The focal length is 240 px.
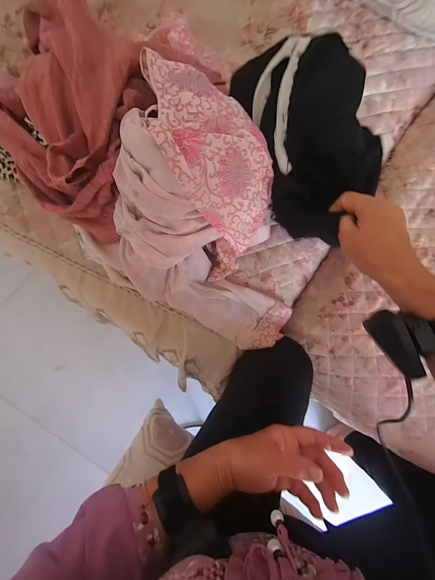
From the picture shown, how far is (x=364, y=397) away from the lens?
0.393 m

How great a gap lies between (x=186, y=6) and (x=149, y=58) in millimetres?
334

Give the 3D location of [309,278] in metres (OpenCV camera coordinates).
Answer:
(0.163, -0.021, 0.418)

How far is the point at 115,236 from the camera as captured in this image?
301mm

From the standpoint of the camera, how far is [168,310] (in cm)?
36.9

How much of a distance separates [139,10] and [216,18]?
13.5cm

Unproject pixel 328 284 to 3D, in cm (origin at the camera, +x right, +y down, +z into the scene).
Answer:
(19.0, -1.0, 40.4)

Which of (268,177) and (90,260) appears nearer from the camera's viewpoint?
(268,177)

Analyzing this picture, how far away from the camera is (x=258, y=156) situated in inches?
10.87

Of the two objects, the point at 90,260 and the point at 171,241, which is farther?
the point at 90,260

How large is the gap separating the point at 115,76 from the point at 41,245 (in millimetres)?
258

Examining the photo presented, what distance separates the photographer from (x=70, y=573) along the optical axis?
21.5cm

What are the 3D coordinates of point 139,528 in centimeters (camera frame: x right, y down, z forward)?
(-8.0, 24.6, 24.3)

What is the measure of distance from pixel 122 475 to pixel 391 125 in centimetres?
81.1

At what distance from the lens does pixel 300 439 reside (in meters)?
0.286

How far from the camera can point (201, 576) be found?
0.190 metres

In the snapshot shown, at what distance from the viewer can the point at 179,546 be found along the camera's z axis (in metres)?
0.252

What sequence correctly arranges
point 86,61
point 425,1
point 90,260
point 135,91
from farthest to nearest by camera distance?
point 425,1 → point 90,260 → point 135,91 → point 86,61

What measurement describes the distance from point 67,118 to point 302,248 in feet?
1.161

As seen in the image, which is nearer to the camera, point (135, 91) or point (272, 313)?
point (135, 91)

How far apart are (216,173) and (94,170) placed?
130 mm

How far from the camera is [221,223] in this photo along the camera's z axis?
0.286m

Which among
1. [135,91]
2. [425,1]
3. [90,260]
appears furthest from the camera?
[425,1]
